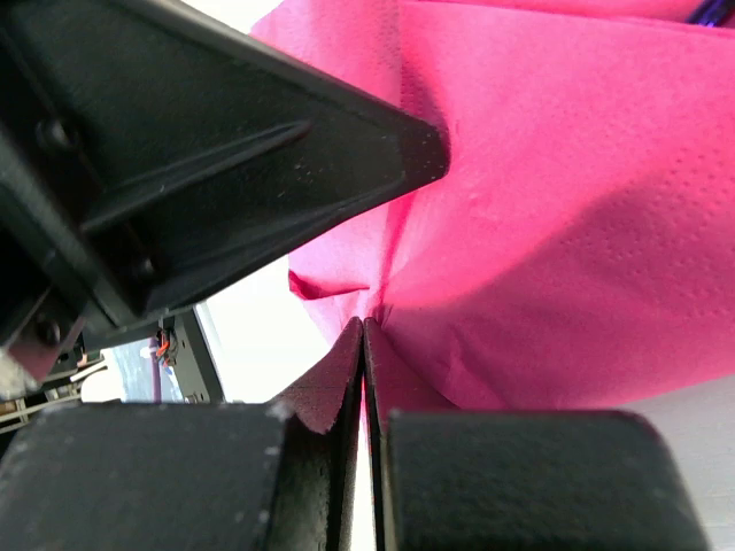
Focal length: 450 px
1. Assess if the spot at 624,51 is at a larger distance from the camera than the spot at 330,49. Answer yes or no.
No
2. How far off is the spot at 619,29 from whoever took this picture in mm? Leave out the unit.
76
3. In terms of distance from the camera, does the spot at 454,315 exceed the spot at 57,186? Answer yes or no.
Yes
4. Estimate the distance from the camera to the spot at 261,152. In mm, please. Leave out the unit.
93
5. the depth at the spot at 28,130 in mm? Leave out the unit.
75
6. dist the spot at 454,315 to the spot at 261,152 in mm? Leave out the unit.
62
